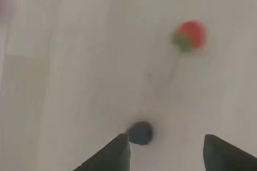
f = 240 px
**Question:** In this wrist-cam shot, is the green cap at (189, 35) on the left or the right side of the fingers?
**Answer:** right

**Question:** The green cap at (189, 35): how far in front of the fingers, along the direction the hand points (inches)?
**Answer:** 5.5 in

